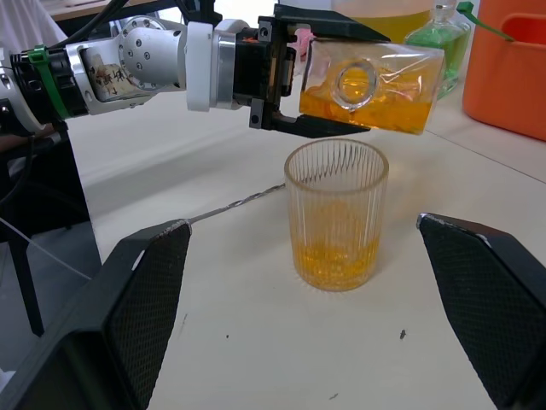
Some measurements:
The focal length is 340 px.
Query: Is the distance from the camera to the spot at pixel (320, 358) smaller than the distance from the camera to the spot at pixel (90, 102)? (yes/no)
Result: Yes.
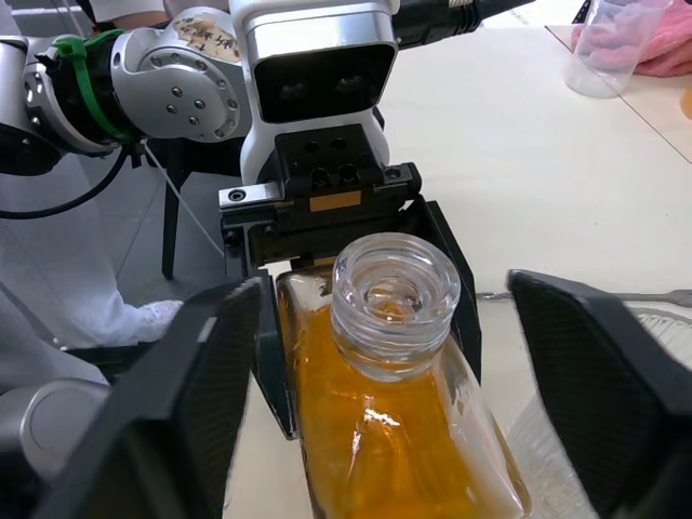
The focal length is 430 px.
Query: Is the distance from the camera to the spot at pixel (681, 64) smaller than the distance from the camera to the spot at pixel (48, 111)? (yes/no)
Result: No.
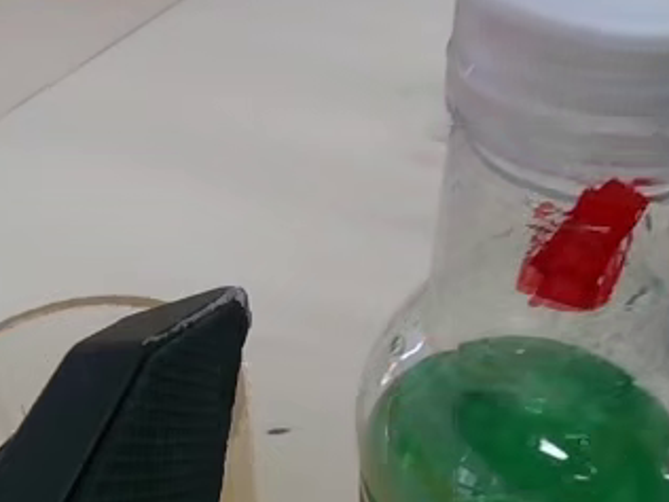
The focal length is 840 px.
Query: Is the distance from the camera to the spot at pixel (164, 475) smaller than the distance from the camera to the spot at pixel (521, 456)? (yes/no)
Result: Yes.
